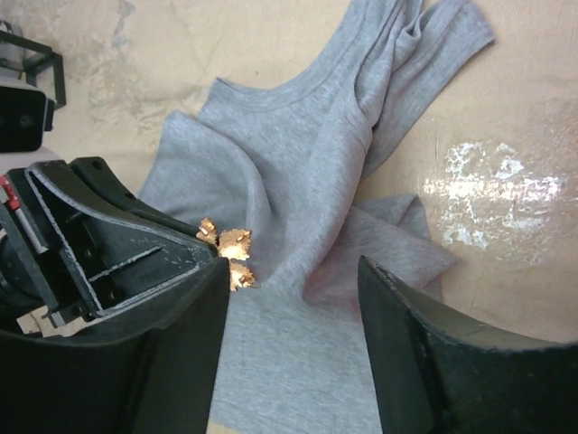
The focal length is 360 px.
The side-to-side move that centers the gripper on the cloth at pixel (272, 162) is 20 mm left.
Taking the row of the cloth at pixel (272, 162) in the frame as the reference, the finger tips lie below it.
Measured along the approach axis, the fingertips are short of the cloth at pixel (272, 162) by 162 mm.
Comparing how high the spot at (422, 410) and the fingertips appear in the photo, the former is lower.
